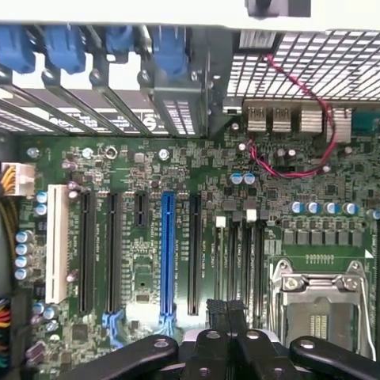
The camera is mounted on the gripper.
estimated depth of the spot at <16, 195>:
8.9 in
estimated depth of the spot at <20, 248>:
9.4 in
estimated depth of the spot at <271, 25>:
3.5 in
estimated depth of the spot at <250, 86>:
7.2 in
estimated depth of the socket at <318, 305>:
9.0 in
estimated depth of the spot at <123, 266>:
9.5 in
